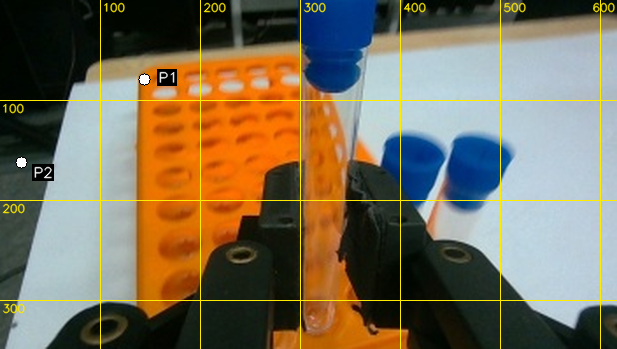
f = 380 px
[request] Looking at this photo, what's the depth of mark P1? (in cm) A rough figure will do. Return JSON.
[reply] {"estimate_cm": 27}
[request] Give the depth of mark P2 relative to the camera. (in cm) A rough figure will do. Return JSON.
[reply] {"estimate_cm": 118}
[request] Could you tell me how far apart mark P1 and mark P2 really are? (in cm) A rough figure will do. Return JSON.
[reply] {"estimate_cm": 123}
